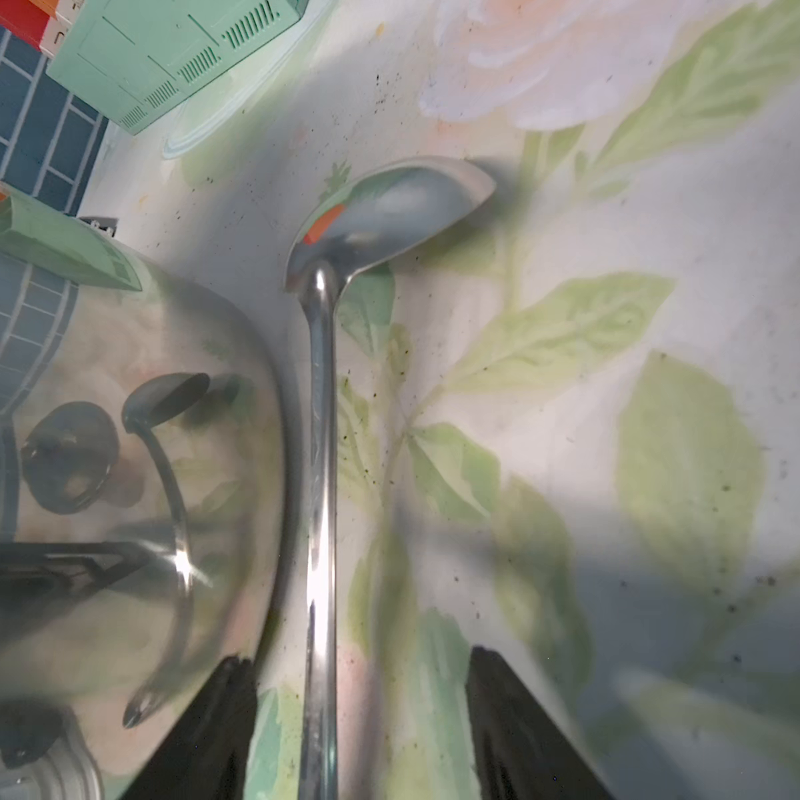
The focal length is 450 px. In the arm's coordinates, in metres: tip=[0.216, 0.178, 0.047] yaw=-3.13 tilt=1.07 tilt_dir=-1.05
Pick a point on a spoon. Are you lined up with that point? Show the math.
Spoon: pixel (405, 201)
Where the gripper would land if lowered vertically: (444, 661)
Error right in the picture ≈ 0.020 m (measured parallel to the ground, though from here the point appears left of the landing spot)
Error up in the picture ≈ 0.109 m
Picture right, in the arm's axes = (cos(yaw), sin(yaw)) = (cos(-3.13), sin(-3.13)) = (-1.000, -0.012)
Picture up, in the arm's axes = (-sin(yaw), cos(yaw)) = (0.012, -1.000)
Move = error right * picture right + error up * picture up = 0.020 * (-1.000, -0.012) + 0.109 * (0.012, -1.000) = (-0.019, -0.109) m
New position = tip + move = (0.216, 0.178) + (-0.019, -0.109) = (0.197, 0.069) m
Length of the move = sqrt((-0.019)^2 + (-0.109)^2) = 0.111 m
Lined up (within 0.02 m)? 0.111 >= 0.02, so no
